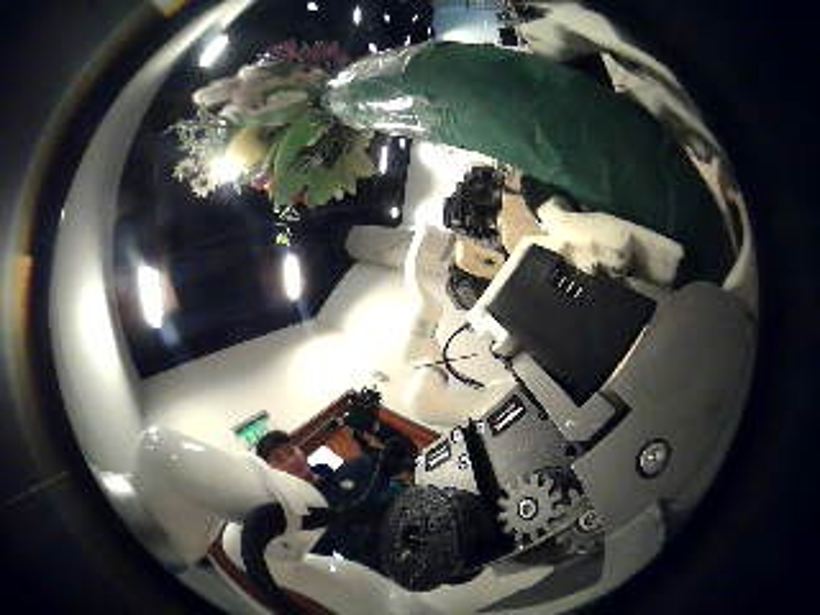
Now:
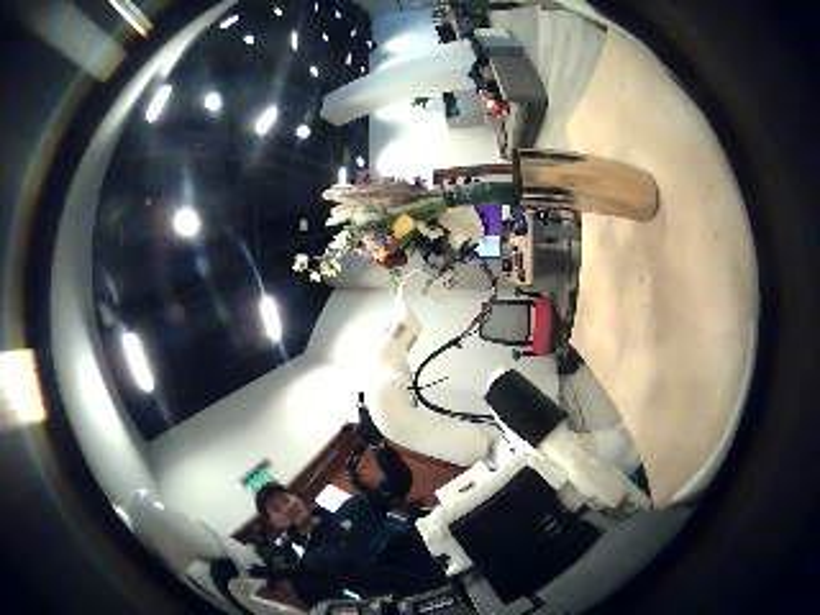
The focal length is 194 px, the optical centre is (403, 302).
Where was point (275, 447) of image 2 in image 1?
[275, 401]
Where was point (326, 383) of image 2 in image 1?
[335, 348]
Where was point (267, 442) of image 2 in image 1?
[268, 395]
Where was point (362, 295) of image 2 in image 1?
[384, 273]
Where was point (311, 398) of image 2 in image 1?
[318, 360]
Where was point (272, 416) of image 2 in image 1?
[278, 371]
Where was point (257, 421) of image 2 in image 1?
[261, 374]
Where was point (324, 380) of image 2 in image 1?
[333, 345]
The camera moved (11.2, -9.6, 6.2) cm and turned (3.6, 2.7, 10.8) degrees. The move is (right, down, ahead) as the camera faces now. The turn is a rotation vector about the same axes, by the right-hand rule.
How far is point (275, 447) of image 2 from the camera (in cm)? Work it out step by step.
Match in image 1: (275, 401)
Lens distortion: too large to triangulate
Depth ≈ 121.3 cm
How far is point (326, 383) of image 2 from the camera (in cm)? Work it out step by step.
Match in image 1: (335, 348)
Lens distortion: small
Corrected for the turn = (335, 348) rotated by (-3.6, -2.7, -10.8) degrees = (335, 375)
Shift in x = 335 − 326 = 9 px, too small to triangulate
Depth ≈ 204.9 cm
